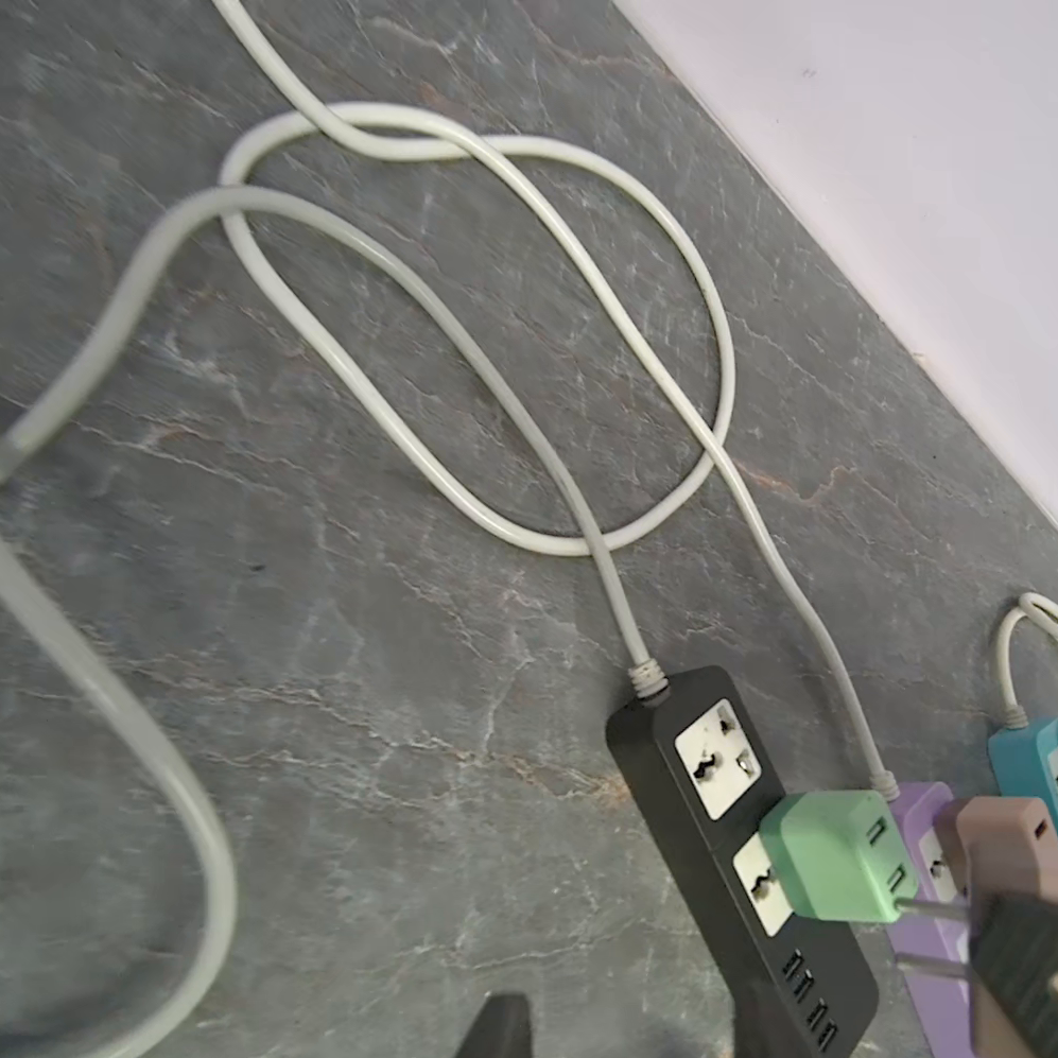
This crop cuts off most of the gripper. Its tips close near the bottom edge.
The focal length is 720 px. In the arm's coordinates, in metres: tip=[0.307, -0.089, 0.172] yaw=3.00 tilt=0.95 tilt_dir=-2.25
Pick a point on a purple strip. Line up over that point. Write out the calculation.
Purple strip: pixel (939, 993)
Where the gripper would land: (306, 946)
Gap right in the image ≈ 0.296 m
Gap up in the image ≈ -0.037 m
Image right, in the arm's axes = (cos(yaw), sin(yaw)) = (cos(3.00), sin(3.00)) = (-0.990, 0.141)
Image up, in the arm's axes = (-sin(yaw), cos(yaw)) = (-0.141, -0.990)
Move = gap right × image right + gap up × image up = 0.296 × (-0.990, 0.141) + (-0.037) × (-0.141, -0.990) = (-0.288, 0.078) m
New position = tip + move = (0.307, -0.089) + (-0.288, 0.078) = (0.019, -0.011) m
Distance to move = √((-0.288)² + 0.078²) = 0.298 m
Already lined up (within 0.02 m)? 0.298 ≥ 0.02, so no
